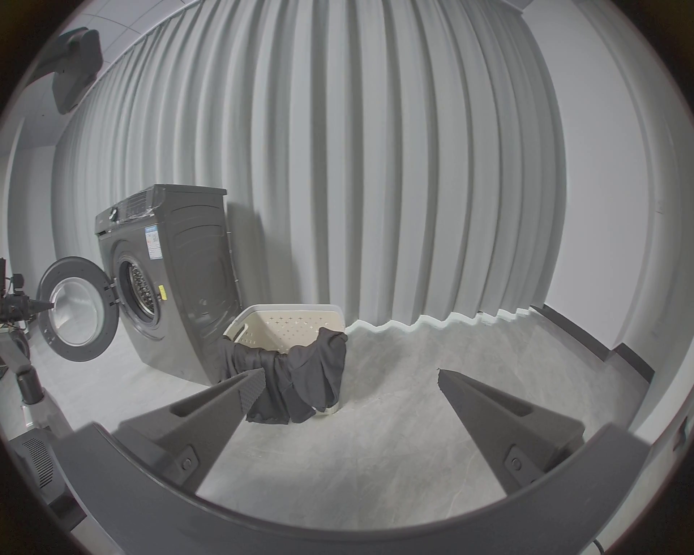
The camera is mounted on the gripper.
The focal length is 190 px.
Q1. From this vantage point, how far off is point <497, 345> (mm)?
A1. About 901 mm

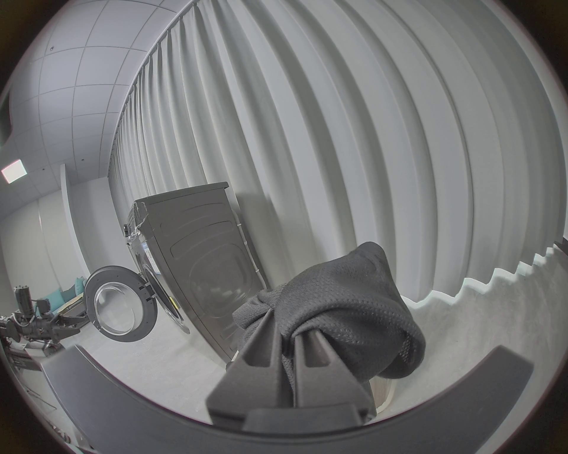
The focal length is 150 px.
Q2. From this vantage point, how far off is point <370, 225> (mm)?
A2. About 595 mm

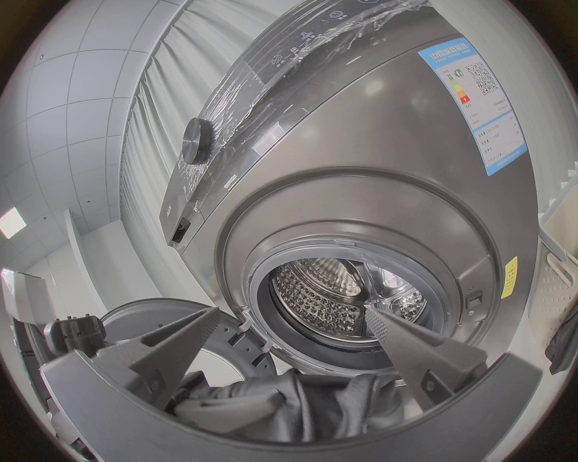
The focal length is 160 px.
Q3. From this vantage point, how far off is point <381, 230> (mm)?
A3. About 133 mm

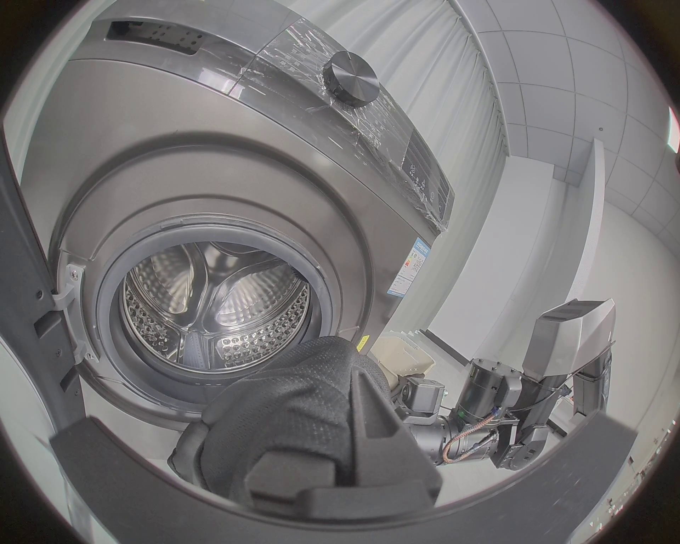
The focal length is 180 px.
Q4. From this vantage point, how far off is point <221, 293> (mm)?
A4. About 440 mm

